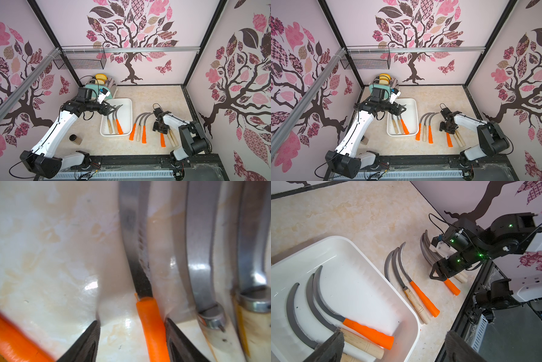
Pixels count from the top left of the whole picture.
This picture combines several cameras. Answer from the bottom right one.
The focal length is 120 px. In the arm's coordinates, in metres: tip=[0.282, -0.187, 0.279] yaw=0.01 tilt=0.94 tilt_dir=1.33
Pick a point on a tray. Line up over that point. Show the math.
Tray: at (363, 288)
Going straight down, the gripper lands at: (363, 331)
Gap right in the image ≈ -0.011 m
Gap up in the image ≈ 0.115 m
Image right, in the arm's axes = (cos(yaw), sin(yaw)) = (cos(0.01), sin(0.01)) = (1.000, 0.010)
Image up, in the arm's axes = (-sin(yaw), cos(yaw)) = (-0.010, 1.000)
Move = gap right * image right + gap up * image up = -0.011 * (1.000, 0.010) + 0.115 * (-0.010, 1.000) = (-0.012, 0.115) m
New position = tip + move = (0.282, -0.187) + (-0.012, 0.115) = (0.270, -0.072) m
Distance to move = sqrt((-0.012)^2 + 0.115^2) = 0.116 m
Lined up before the move (within 0.02 m)? 0.116 >= 0.02, so no
